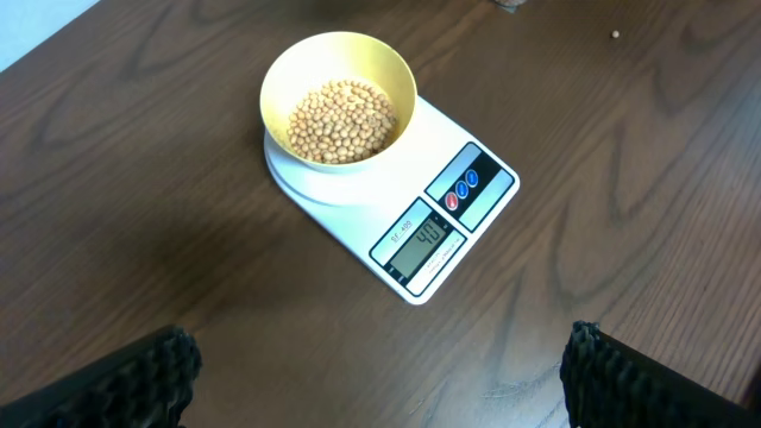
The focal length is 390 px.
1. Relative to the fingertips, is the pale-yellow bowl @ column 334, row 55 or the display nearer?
the display
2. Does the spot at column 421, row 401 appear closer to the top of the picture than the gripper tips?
no
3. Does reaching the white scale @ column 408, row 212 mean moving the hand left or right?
right
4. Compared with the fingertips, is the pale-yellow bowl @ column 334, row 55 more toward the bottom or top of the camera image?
top
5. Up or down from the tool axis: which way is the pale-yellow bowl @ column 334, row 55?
up
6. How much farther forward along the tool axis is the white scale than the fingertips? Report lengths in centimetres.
22.6cm
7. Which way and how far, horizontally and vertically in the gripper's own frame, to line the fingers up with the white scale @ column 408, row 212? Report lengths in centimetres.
right 2.2cm, then down 7.1cm
